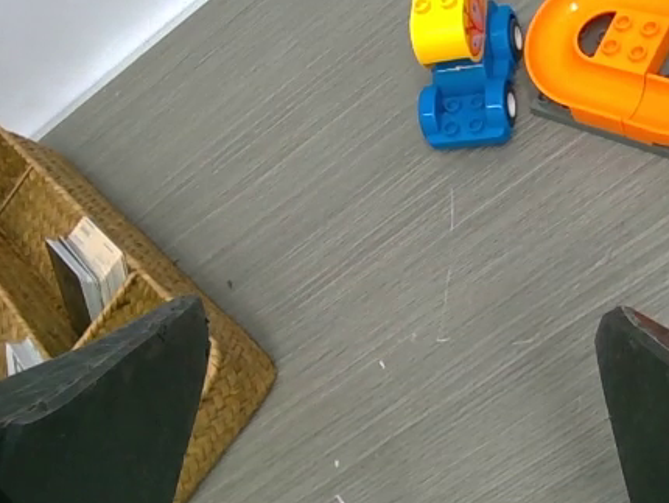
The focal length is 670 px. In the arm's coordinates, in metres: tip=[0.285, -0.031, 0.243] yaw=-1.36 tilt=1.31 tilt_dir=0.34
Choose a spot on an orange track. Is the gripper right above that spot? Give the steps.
Orange track: pixel (660, 111)
Going straight down, the gripper lands at: (604, 437)
Gap right in the image: about 0.053 m
Gap up in the image: about 0.161 m
Image right, in the arm's axes = (cos(yaw), sin(yaw)) = (cos(-1.36), sin(-1.36)) = (0.209, -0.978)
Image up, in the arm's axes = (-sin(yaw), cos(yaw)) = (0.978, 0.209)
Move = gap right * image right + gap up * image up = 0.053 * (0.209, -0.978) + 0.161 * (0.978, 0.209) = (0.169, -0.018) m
New position = tip + move = (0.285, -0.031) + (0.169, -0.018) = (0.454, -0.049) m
Length of the move = sqrt(0.169^2 + (-0.018)^2) = 0.170 m
Lined up (within 0.02 m)? 0.170 >= 0.02, so no
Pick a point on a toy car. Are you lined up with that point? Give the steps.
Toy car: pixel (467, 38)
Going straight down, the gripper lands at: (604, 437)
Gap right in the image: about -0.039 m
Gap up in the image: about 0.210 m
Image right, in the arm's axes = (cos(yaw), sin(yaw)) = (cos(-1.36), sin(-1.36)) = (0.209, -0.978)
Image up, in the arm's axes = (-sin(yaw), cos(yaw)) = (0.978, 0.209)
Move = gap right * image right + gap up * image up = -0.039 * (0.209, -0.978) + 0.210 * (0.978, 0.209) = (0.197, 0.082) m
New position = tip + move = (0.285, -0.031) + (0.197, 0.082) = (0.482, 0.051) m
Length of the move = sqrt(0.197^2 + 0.082^2) = 0.213 m
Lined up (within 0.02 m)? 0.213 >= 0.02, so no
